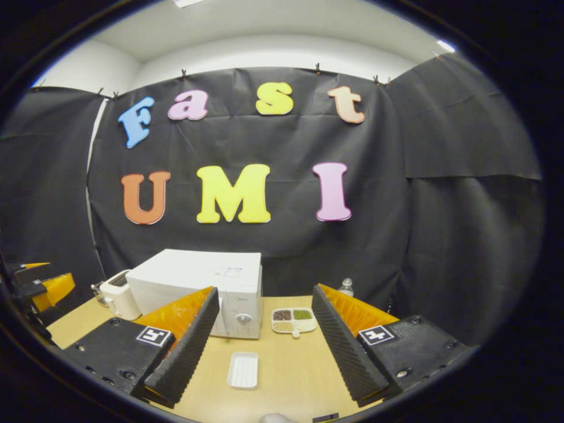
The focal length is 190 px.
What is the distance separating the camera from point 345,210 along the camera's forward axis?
863 millimetres

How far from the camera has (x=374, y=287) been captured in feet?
2.873

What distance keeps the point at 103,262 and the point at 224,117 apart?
1297mm

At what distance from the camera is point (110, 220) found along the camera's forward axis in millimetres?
768

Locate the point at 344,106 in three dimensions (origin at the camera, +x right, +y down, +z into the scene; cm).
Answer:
(35.6, -63.8, 82.7)

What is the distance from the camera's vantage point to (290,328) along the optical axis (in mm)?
530

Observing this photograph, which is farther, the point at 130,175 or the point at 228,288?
the point at 130,175

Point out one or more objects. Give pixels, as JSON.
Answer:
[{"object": "small white tray", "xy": [243, 370]}]

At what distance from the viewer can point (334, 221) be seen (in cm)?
87.1

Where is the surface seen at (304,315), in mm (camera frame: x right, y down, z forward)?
(96, 446, 611)

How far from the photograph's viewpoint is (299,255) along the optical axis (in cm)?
87.8

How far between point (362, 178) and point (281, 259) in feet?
1.958

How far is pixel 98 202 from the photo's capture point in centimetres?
74.2

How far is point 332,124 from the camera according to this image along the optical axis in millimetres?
838

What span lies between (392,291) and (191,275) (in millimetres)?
1065

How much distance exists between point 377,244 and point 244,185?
74.2cm
